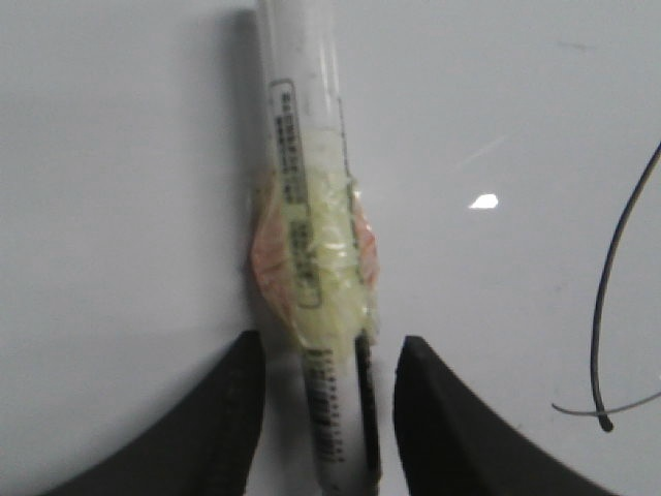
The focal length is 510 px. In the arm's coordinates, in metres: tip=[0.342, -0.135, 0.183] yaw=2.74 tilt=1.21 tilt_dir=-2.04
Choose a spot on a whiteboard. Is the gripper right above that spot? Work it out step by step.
Whiteboard: at (520, 102)
Going straight down, the gripper lands at: (329, 372)
Error right in the image ≈ 0.042 m
Error up in the image ≈ 0.061 m
Image right, in the arm's axes = (cos(yaw), sin(yaw)) = (cos(2.74), sin(2.74)) = (-0.920, 0.391)
Image up, in the arm's axes = (-sin(yaw), cos(yaw)) = (-0.391, -0.920)
Move = error right * image right + error up * image up = 0.042 * (-0.920, 0.391) + 0.061 * (-0.391, -0.920) = (-0.062, -0.040) m
Target = tip + move = (0.342, -0.135) + (-0.062, -0.040) = (0.280, -0.175) m
Length of the move = sqrt((-0.062)^2 + (-0.040)^2) = 0.074 m
Lined up (within 0.02 m)? 0.074 >= 0.02, so no
